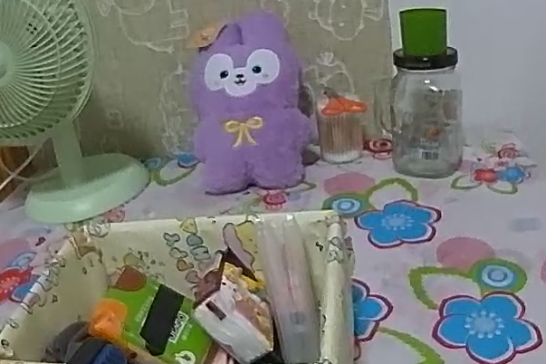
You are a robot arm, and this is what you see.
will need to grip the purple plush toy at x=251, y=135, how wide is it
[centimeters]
I'd put it at 12.4 centimeters.
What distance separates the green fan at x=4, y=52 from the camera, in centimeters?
The depth is 47.3 centimeters.
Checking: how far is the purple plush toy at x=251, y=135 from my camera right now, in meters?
0.617 meters.
